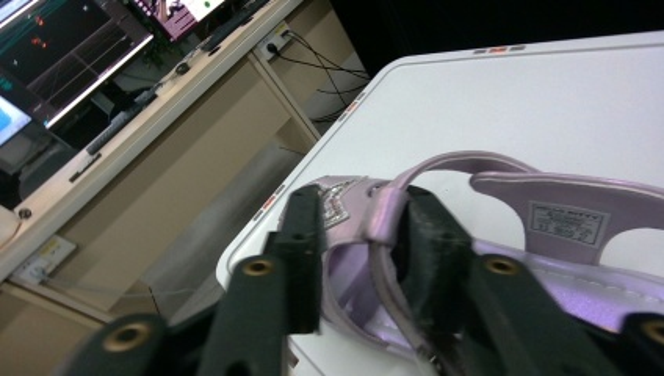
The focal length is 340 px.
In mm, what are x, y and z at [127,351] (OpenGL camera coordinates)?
(-31, -25, -52)

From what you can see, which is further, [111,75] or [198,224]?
[198,224]

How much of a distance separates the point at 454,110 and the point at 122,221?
1.400 m

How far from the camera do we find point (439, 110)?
9.27 inches

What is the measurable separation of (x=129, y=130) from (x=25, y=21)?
0.568 meters

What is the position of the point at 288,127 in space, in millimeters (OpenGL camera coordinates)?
(-239, 336, -1885)

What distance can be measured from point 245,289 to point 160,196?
146.5cm

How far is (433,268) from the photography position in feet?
0.252

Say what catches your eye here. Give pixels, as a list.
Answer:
- stand [503,227]

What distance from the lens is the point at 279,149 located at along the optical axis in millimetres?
2290

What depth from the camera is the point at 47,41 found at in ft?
4.420

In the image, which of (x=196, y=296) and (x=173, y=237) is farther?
(x=196, y=296)

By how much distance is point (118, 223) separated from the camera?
4.222ft

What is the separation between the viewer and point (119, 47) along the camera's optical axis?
1.507 meters

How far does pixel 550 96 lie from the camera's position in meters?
0.190

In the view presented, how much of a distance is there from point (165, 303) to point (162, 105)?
3.541ft

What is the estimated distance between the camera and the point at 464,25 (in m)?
1.050

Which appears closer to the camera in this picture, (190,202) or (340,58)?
(190,202)
